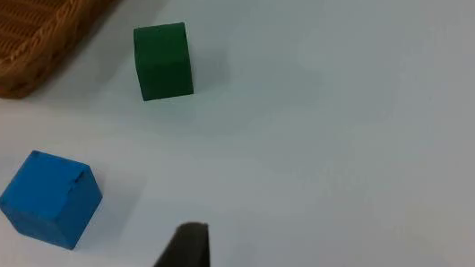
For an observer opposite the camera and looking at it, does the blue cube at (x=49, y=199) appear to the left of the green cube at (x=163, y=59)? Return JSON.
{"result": "no"}

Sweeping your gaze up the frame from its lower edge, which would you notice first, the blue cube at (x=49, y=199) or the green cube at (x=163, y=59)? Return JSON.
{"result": "the blue cube"}

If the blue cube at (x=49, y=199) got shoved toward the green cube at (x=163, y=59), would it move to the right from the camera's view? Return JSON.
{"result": "yes"}

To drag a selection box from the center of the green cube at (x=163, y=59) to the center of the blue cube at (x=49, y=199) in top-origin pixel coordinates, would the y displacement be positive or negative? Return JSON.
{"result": "positive"}

